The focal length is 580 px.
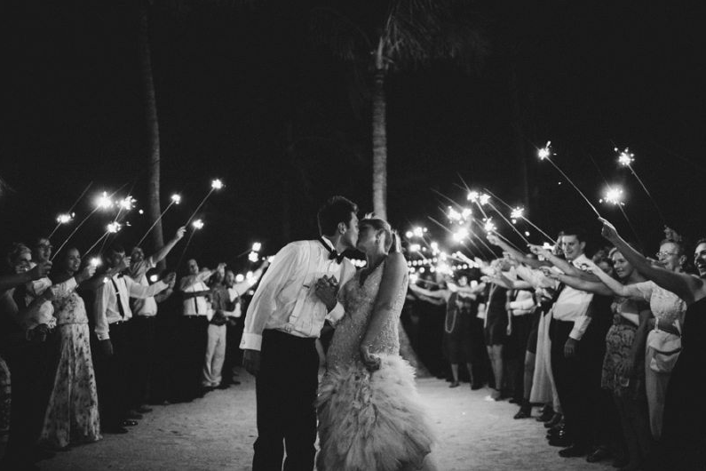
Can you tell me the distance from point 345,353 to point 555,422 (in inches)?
189

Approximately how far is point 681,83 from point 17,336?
12.2 metres

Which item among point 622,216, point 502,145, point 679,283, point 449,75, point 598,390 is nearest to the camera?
point 679,283

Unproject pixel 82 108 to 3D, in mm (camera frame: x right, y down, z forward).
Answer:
(-7798, -3644, 16669)

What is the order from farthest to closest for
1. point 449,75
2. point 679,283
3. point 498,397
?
point 449,75 > point 498,397 > point 679,283

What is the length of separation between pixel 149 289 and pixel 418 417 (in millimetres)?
5836

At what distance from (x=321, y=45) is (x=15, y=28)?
711 cm

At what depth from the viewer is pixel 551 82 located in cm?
1618

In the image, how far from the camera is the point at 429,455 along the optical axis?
435 cm

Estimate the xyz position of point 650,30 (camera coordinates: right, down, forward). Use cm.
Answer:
(607, -418, 1183)

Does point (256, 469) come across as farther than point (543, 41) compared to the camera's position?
No

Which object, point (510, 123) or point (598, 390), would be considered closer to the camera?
point (598, 390)

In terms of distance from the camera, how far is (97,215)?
16.5 m

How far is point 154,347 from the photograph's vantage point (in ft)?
34.0

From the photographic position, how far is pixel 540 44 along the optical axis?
1541cm

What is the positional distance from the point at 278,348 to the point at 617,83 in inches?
472

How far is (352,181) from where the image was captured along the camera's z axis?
2414 centimetres

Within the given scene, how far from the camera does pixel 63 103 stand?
1617 cm

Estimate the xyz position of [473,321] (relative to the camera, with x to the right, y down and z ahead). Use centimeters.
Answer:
(259, 183, 1240)

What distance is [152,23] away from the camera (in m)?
14.8

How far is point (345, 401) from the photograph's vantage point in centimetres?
428

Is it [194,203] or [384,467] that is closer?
[384,467]

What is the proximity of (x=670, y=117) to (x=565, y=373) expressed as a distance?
7.98 meters
